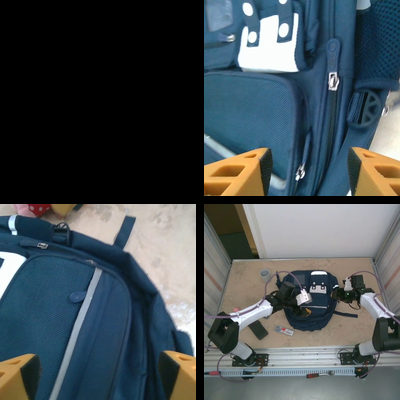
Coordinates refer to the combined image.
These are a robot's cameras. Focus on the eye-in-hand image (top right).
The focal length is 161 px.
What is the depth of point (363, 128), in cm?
13.3
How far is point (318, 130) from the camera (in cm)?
15.1
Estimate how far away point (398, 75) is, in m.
0.126
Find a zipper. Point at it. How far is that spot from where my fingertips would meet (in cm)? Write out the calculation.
Where the fingertips would meet: at (309, 155), depth ≈ 9.4 cm
Zipper: at (332, 81), depth ≈ 14.4 cm
Ahead = object depth − fingertip depth = 14.4 − 9.4 = 5.0 cm
Right of the fingertips ≈ 2.0 cm
Down from the fingertips ≈ -4.8 cm
Total distance = √(ahead² + right² + down²) = √(5.0² + 2.0² + (-4.8)²) = 7.2 cm
